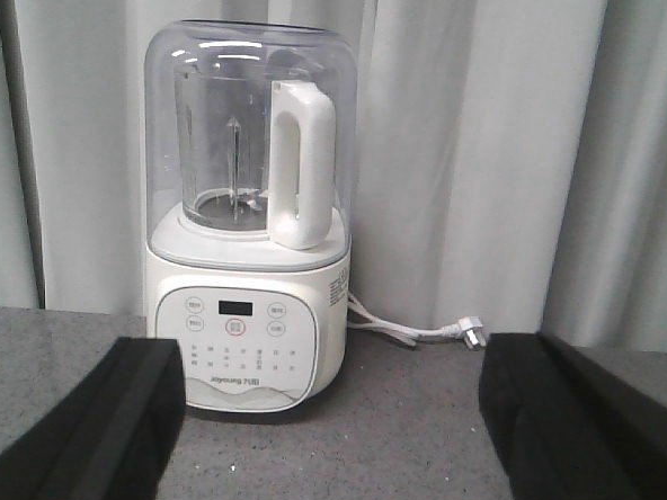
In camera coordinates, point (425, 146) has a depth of 64.2 cm.
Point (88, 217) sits 68.1 cm from the camera.
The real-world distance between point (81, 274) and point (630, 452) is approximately 72.6 cm.
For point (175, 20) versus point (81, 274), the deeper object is point (81, 274).
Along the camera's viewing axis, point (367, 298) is 71.7 cm out.
